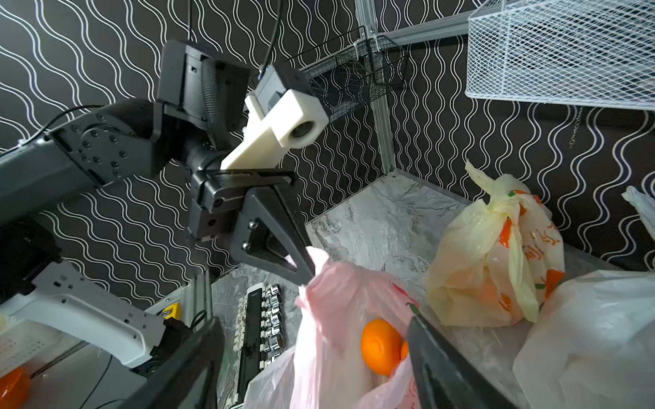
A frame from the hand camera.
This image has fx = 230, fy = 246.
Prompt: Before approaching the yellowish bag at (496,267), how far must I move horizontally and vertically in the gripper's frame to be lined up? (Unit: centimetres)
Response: Move the gripper 27.0 centimeters to the right and 15.3 centimeters down.

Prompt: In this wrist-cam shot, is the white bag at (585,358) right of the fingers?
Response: Yes.

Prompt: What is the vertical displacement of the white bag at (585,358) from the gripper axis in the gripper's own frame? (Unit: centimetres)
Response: 16.1 centimeters down in the tool frame.

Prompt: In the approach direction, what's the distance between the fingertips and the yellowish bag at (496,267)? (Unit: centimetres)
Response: The yellowish bag at (496,267) is 20.8 centimeters ahead.

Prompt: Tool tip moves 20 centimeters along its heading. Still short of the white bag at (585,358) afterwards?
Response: No.

